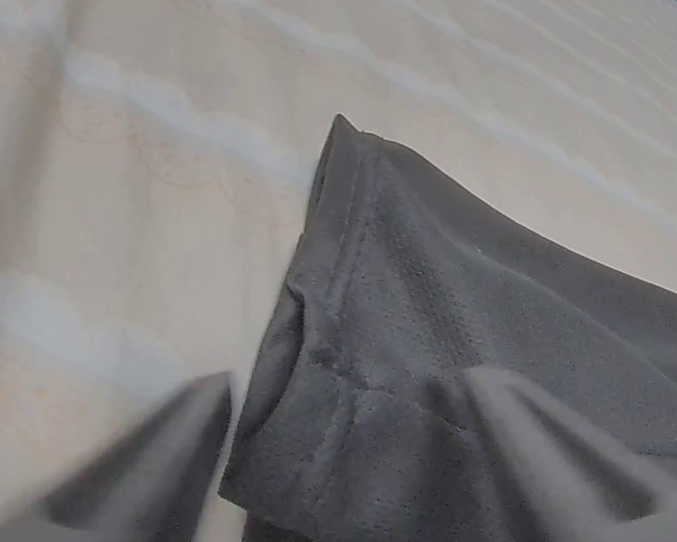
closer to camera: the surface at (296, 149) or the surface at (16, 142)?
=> The surface at (16, 142).
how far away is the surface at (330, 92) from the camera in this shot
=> 165mm.
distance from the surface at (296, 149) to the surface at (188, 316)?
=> 67mm.
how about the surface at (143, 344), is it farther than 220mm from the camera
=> No.
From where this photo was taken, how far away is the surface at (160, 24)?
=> 146mm.
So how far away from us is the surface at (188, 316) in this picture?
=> 111mm.
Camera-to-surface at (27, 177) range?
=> 104mm.
